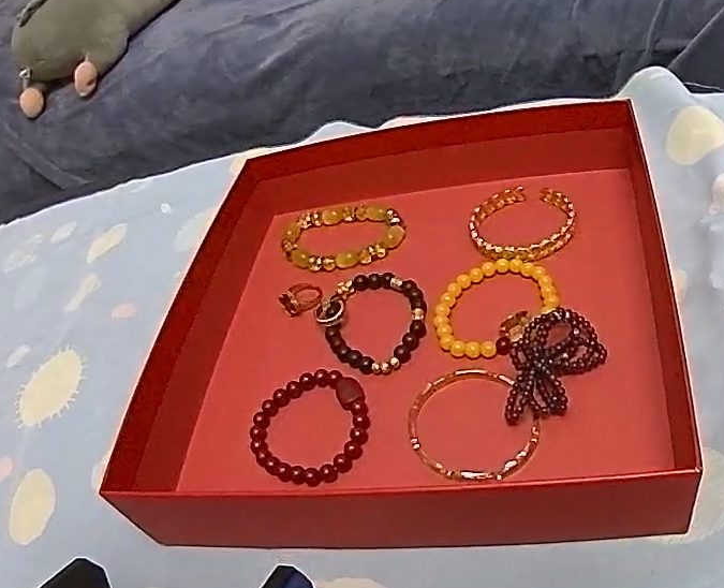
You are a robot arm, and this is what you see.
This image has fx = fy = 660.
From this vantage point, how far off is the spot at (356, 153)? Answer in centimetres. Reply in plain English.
Depth: 41.0 cm.
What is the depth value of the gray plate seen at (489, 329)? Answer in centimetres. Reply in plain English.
I don't see the gray plate anywhere in the frame.
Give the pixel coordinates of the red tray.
(163, 386)
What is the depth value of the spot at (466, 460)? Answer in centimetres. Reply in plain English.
Estimated at 27.2 cm.
